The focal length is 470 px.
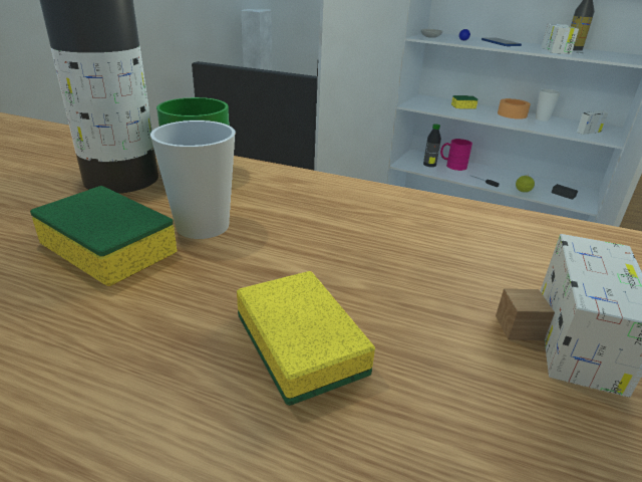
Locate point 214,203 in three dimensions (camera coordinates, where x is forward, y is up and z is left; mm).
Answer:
(451, 36, 103)

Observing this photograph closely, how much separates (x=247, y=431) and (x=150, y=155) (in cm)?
38.9

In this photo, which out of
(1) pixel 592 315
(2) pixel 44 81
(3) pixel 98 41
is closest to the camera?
(1) pixel 592 315

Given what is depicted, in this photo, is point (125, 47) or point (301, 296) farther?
point (125, 47)

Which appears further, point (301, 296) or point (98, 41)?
point (98, 41)

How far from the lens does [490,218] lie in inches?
21.06

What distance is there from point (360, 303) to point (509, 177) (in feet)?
5.651

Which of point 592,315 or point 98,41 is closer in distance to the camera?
point 592,315

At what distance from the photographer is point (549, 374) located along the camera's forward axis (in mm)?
329

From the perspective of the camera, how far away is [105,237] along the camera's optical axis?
39.5cm

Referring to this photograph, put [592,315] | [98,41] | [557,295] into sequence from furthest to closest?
[98,41] > [557,295] > [592,315]

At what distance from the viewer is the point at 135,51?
50.4 cm

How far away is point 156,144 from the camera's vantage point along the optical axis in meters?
0.418

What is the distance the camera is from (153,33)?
247.8cm

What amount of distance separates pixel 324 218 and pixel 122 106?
25.0 centimetres

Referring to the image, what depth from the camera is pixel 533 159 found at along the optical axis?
6.293 ft

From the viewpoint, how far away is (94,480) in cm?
25.1

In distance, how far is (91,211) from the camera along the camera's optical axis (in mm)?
433

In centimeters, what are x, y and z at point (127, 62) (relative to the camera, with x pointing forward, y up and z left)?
(49.5, 18.8, 20.4)

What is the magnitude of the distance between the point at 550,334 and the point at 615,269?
65 millimetres

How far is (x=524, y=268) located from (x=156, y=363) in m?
0.337

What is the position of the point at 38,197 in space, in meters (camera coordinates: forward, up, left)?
(0.532, 0.050, 0.321)

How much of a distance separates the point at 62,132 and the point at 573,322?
73.7 centimetres
